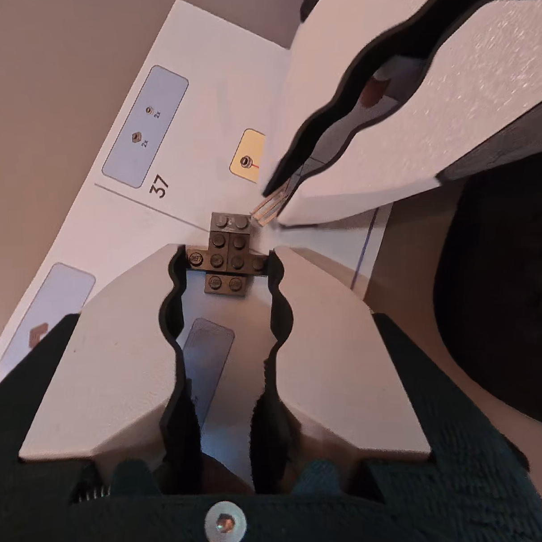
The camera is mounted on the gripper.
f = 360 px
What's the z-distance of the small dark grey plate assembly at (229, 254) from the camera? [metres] 0.141m from the camera.
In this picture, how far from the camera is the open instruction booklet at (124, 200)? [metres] Approximately 0.141m.
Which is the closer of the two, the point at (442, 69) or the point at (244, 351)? That's the point at (442, 69).
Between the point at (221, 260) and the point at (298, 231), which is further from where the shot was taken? It's the point at (298, 231).
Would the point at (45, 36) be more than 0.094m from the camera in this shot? Yes.
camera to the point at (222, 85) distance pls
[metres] The camera is 0.161m from the point at (222, 85).
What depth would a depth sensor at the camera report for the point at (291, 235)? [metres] About 0.157m from the camera.
